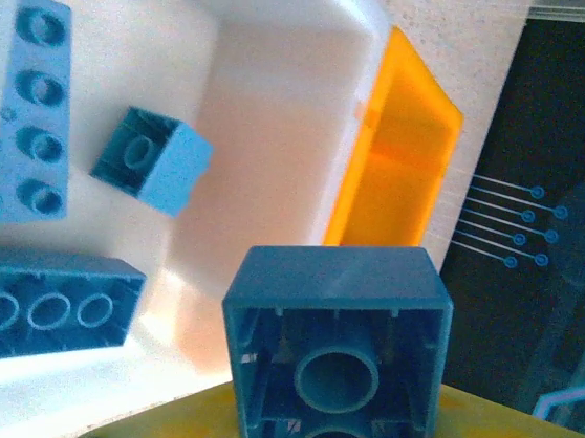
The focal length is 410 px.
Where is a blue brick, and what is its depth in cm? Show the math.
Pixel: (59, 302)
Edges: (70, 255), (70, 349)
Span in the image = 349 - 255 = 94 px
True span ~ 3.4 cm
Depth = focal length * true span / span in the image = 410 * 3.4 / 94 = 14.8 cm
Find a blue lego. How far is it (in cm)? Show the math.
Pixel: (338, 329)
Edges: (233, 374), (441, 374)
Span in the image = 441 - 233 = 208 px
True span ~ 3.3 cm
Depth = focal length * true span / span in the image = 410 * 3.3 / 208 = 6.5 cm
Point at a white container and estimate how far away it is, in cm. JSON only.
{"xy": [271, 77], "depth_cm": 16.1}
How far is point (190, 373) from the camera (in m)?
0.176
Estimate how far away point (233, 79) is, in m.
0.172
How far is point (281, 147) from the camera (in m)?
0.159
